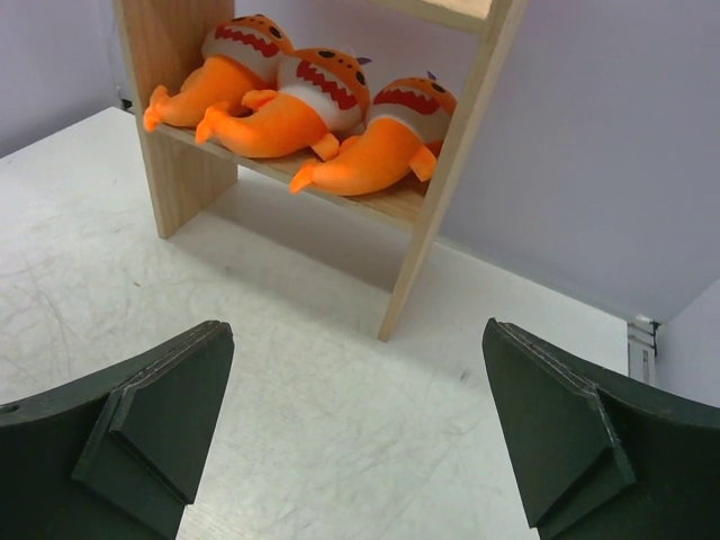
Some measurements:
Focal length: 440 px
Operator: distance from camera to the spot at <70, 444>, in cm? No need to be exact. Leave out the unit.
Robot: 7
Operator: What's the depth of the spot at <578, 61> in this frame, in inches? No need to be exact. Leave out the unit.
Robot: 23
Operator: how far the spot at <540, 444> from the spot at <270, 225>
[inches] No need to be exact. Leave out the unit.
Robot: 27
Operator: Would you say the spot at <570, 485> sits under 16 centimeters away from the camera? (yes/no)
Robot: yes
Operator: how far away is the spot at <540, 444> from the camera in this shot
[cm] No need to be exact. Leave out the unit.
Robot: 11
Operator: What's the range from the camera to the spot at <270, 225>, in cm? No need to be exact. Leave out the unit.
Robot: 77
